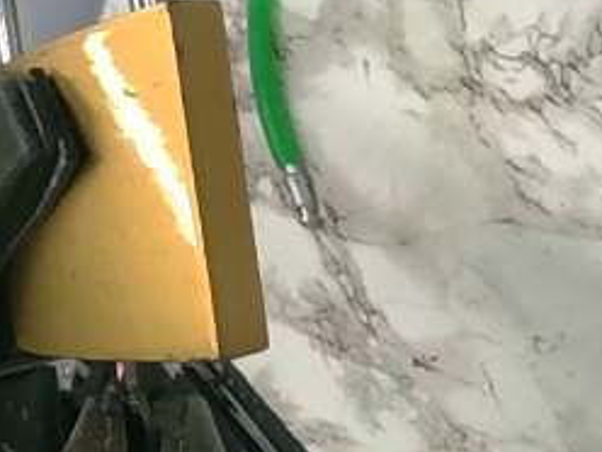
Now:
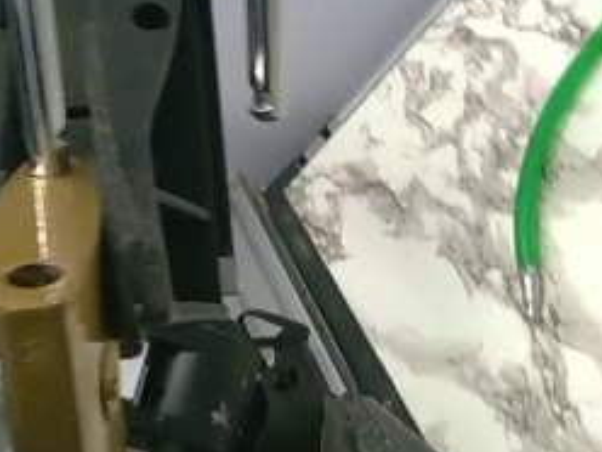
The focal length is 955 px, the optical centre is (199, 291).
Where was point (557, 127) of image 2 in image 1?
out of view
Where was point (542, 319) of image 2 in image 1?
[321, 220]
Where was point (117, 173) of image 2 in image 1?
moved
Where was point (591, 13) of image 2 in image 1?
out of view
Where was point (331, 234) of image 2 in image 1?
hidden
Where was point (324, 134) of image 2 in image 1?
hidden
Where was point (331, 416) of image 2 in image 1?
on the gripper
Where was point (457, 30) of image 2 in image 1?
out of view
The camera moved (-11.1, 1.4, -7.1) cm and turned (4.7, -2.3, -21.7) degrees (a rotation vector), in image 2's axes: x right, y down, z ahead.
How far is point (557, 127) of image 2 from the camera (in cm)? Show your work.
Match in image 1: out of view, so can't triangulate
Estimated depth ~ 56.3 cm
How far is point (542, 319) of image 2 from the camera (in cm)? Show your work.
Match in image 1: (321, 220)
Lens distortion: small
Without the rotation = (321, 220) rotated by (-4.7, 2.3, 21.7) degrees = (362, 354)
Shift in x = 362 - 542 = -180 px
Pixels from centre = 362 - 199 = 163 px
Depth = (focal length * move right - pixels from centre * move ahead) / shift = (955 * (-11.1) - 163 * (-7.1)) / (-180) = (-10600.5 - (-1157.3)) / (-180) = -9443.2 / (-180) = 52.5 cm
